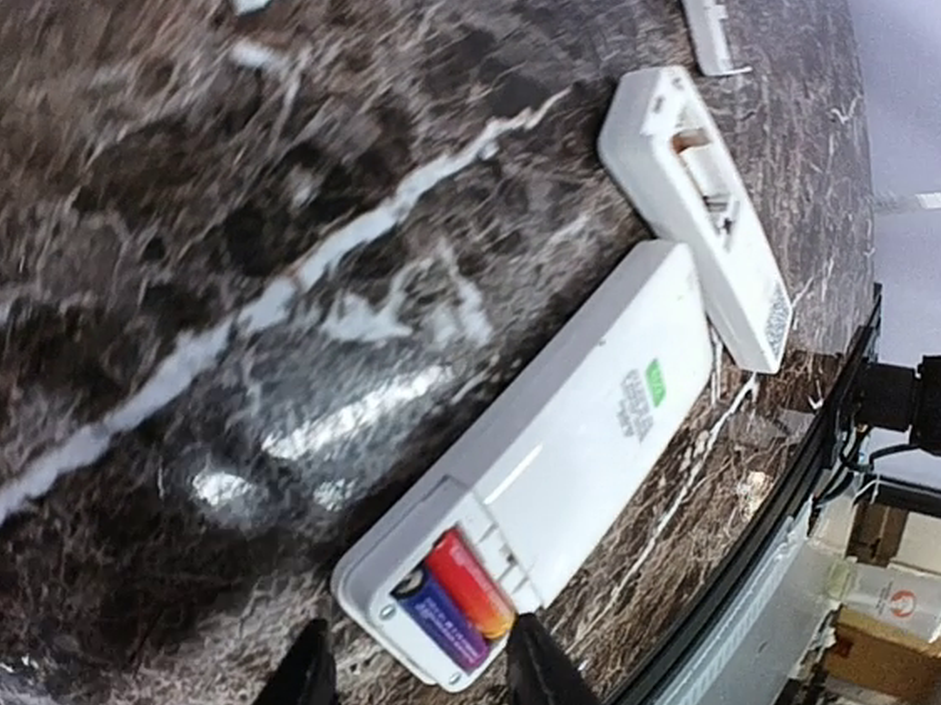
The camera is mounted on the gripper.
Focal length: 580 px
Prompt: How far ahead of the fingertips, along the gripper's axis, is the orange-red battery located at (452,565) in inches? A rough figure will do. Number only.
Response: 1

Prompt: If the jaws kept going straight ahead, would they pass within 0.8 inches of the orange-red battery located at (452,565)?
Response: yes

